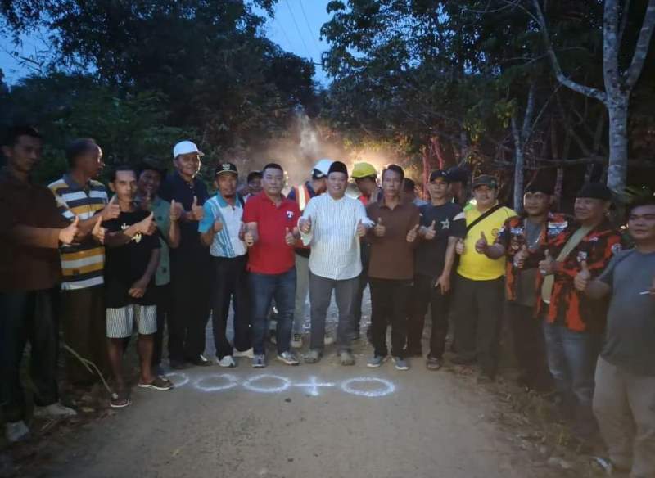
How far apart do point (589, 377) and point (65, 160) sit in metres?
6.11

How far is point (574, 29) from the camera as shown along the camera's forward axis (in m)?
7.70

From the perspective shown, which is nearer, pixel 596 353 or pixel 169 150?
pixel 596 353

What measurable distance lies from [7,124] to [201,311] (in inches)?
146

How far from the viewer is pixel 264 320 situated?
506 centimetres

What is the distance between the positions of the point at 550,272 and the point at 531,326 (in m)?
1.19

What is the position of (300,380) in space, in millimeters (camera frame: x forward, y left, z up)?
(4727, 271, -1397)

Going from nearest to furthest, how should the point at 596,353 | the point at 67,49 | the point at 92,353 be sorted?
the point at 596,353 < the point at 92,353 < the point at 67,49

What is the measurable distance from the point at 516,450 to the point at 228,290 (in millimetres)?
3063

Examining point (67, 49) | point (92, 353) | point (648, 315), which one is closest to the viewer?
point (648, 315)

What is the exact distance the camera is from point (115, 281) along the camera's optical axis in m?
4.14

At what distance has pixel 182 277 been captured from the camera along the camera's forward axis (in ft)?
15.9

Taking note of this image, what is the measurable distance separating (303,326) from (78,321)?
280cm

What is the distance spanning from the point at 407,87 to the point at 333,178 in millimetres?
8523

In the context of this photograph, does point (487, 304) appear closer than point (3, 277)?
No

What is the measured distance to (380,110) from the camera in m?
13.6

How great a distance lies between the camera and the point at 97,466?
3191 millimetres

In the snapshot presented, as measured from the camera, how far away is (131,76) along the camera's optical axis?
14523mm

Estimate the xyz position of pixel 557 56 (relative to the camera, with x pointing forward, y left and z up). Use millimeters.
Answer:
(7641, -3687, 2914)

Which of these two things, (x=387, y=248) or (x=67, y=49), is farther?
(x=67, y=49)

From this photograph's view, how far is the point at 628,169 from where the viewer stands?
9367 millimetres

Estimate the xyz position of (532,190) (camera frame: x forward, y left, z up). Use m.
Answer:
(4.37, -1.88, 0.45)

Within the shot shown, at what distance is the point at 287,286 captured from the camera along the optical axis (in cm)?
515
